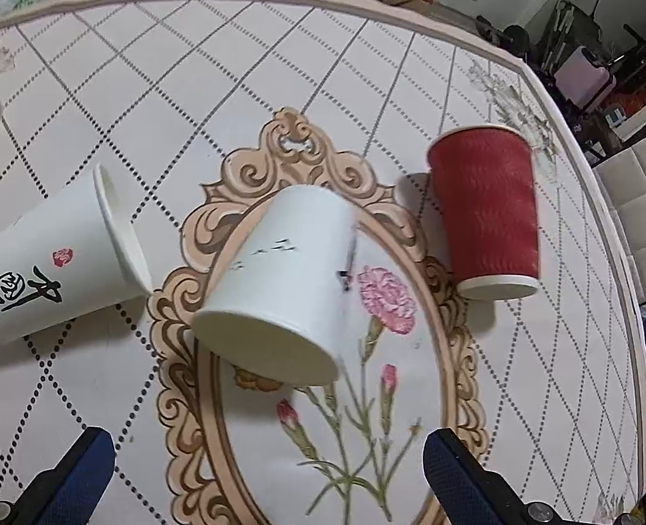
**Question:** Let me know whether the ornate oval floral medallion @ (333, 397) is farther from the camera than 0.11 m. (yes/no)
**Answer:** Yes

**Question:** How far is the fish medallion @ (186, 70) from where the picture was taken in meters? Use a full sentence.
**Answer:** This photo doesn't show any fish medallion.

**Question:** At which pixel can you see a toppled white cup, and how far away, in meters?
**Answer:** (276, 287), 0.148 m

**Question:** Locate the round table and estimate the distance from the camera (meters).
**Answer:** (545, 397), 0.264 m

